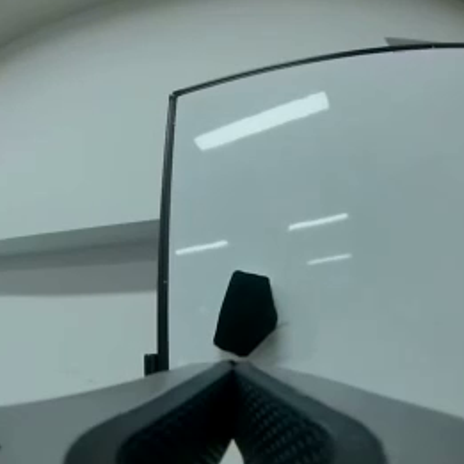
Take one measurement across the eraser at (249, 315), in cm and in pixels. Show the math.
Actual span ~ 8.0 cm
Edge pixels: (222, 309), (277, 322)
Span in the image = sqrt((277 - 222)**2 + (322 - 309)**2) = 57 px
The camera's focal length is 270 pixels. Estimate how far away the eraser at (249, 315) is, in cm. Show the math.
Distance = focal length * actual span / span in the image = 270 * 8.0 / 57 = 37.9 cm
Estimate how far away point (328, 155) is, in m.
0.44
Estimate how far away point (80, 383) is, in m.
0.66
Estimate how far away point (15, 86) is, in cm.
109.8
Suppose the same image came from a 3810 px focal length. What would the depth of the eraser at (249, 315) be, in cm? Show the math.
Distance = focal length * actual span / span in the image = 3810 * 8.0 / 57 = 534.7 cm
